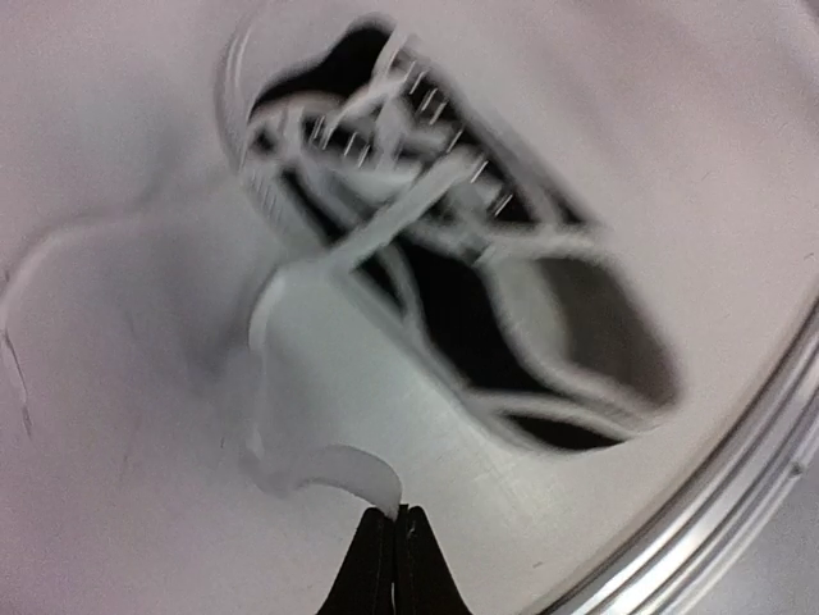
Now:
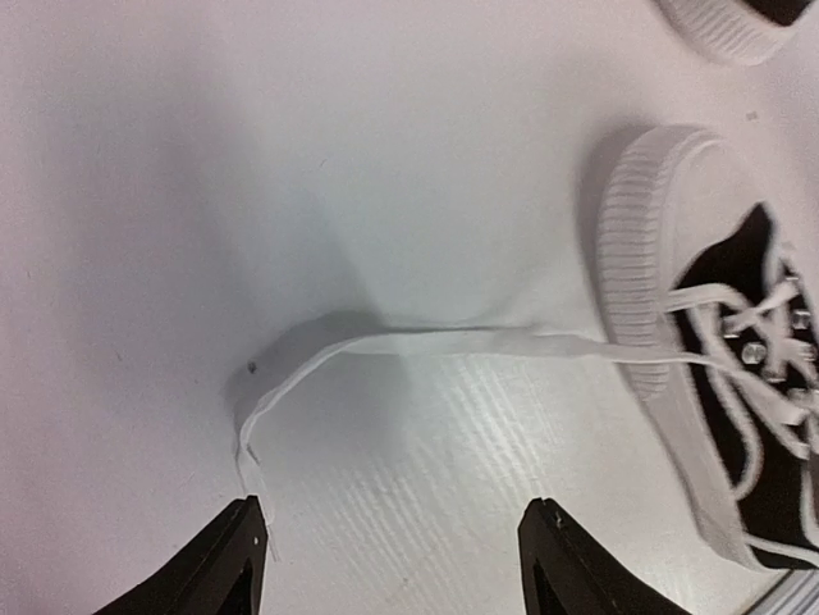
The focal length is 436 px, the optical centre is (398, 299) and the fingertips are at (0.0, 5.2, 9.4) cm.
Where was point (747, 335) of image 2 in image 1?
[347, 133]
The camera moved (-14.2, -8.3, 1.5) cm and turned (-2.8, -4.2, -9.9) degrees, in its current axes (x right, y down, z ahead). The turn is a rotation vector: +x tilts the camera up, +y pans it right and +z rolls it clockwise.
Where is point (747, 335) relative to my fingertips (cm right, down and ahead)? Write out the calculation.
Match in image 1: (347, 133)
Lens distortion: too large to triangulate
Depth by eye ≈ 13.3 cm
Right of the camera ≈ 13.8 cm
Down from the camera ≈ 1.4 cm
From the fingertips = (right, down, depth) - fingertips = (13.8, 1.4, 13.3) - (0.0, 5.2, 9.4) = (13.8, -3.8, 3.9) cm
Would closing now pinch that exact spot? no
